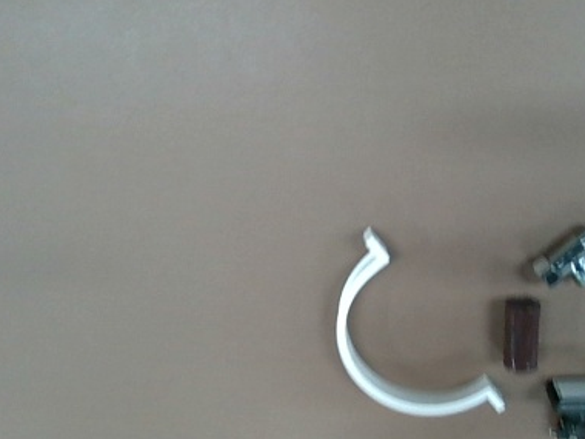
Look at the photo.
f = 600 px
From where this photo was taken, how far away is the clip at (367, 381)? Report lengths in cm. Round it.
51 centimetres
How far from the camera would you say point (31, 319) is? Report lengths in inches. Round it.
22 inches
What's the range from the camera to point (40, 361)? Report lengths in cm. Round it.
57 centimetres
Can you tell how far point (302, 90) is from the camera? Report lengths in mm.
479 millimetres
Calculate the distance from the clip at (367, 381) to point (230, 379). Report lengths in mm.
129 millimetres
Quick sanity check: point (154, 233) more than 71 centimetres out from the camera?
No
